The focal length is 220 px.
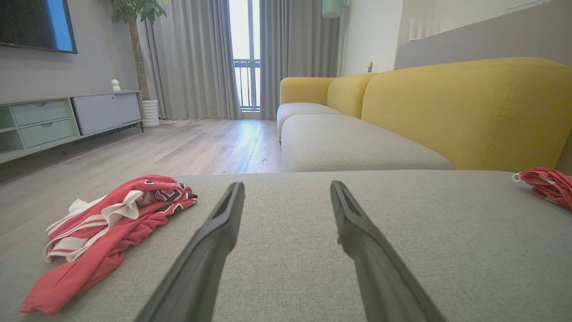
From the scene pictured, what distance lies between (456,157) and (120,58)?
3663mm

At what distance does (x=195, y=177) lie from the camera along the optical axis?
485 millimetres

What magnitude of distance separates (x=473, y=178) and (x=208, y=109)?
380.3 cm

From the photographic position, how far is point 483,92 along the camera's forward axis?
666 millimetres

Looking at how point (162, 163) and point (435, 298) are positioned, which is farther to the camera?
point (162, 163)

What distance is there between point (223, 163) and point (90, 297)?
4.960 ft

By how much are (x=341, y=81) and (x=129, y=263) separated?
2347 mm

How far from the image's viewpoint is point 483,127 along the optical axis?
67.0 centimetres

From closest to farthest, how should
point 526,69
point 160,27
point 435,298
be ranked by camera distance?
point 435,298 → point 526,69 → point 160,27

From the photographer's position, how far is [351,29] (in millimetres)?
2817

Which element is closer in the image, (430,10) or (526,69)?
(526,69)

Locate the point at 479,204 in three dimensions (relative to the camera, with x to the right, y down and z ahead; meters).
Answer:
(0.325, 0.057, 0.356)

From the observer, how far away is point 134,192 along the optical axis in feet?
0.914

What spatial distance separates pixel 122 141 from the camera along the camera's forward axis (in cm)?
226.4

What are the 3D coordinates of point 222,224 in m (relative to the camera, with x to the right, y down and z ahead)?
(-0.023, 0.019, 0.078)

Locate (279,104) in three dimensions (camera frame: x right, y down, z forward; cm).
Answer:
(-11.6, -112.1, 370.6)

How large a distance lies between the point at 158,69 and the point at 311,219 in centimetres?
409.6

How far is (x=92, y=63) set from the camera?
2.318 m

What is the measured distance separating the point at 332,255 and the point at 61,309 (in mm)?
277

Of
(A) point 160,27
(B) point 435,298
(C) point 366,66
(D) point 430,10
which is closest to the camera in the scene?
(B) point 435,298

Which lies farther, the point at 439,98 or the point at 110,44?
the point at 110,44

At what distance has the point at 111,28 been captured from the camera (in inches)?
100.72

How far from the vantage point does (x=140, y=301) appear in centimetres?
20.4
